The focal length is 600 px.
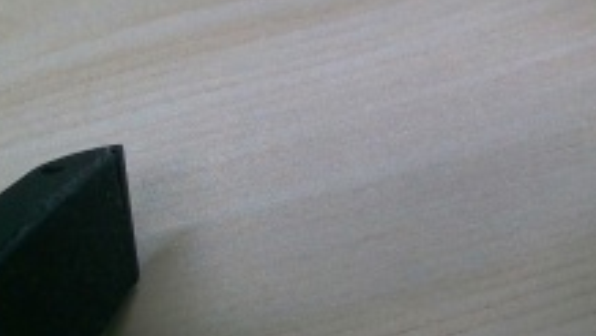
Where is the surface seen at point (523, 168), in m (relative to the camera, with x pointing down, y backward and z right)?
(0.000, -0.103, 0.041)

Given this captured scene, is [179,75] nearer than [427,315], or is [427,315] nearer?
[427,315]

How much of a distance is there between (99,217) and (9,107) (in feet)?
0.174

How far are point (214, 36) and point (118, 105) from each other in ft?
0.076

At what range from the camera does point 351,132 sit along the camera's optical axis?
11.0 cm

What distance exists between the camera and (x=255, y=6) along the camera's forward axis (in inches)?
4.90

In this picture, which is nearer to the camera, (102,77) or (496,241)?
(496,241)

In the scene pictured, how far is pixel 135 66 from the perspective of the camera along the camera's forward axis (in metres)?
0.121

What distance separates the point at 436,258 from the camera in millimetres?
99

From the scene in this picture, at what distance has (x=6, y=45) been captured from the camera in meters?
0.127

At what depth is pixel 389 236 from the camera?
3.99 inches

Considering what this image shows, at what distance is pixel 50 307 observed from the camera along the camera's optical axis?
7.1 centimetres

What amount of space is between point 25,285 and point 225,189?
0.045 m

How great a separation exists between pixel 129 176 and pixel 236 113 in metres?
0.022

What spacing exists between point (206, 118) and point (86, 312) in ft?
0.153

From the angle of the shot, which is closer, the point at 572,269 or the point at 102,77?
the point at 572,269

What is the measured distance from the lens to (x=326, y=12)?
12.2 cm

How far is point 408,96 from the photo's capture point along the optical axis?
0.112 m

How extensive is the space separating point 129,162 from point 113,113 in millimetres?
12

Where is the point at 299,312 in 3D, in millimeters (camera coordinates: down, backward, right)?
(23, -98, 1)

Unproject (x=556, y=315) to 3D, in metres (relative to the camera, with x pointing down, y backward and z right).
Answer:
(0.024, -0.093, 0.042)
